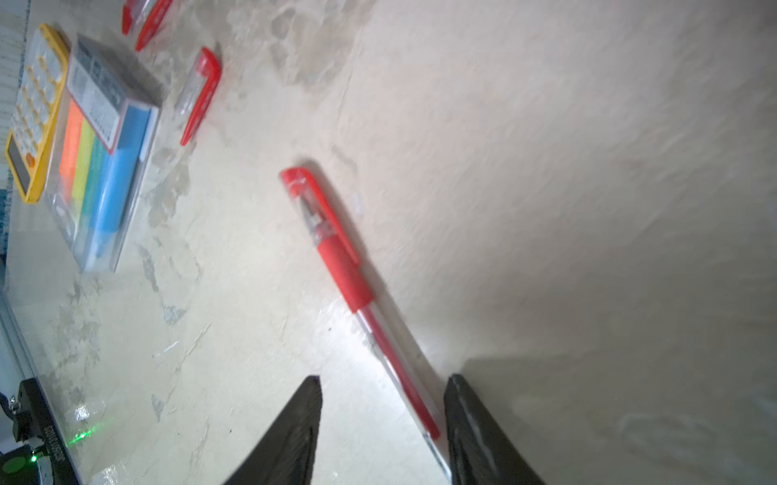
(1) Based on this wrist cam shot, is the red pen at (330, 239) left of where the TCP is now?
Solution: Yes.
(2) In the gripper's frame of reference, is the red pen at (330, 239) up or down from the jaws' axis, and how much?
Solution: 37mm up.
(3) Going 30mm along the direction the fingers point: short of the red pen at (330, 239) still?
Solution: Yes.
